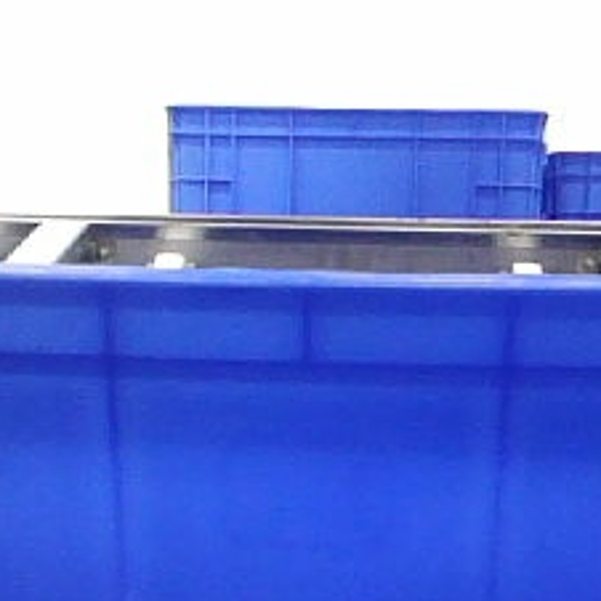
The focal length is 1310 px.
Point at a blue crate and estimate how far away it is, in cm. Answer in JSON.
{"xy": [253, 160], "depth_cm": 151.4}
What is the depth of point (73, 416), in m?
0.47
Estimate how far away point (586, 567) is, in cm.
48.5
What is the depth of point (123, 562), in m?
0.49
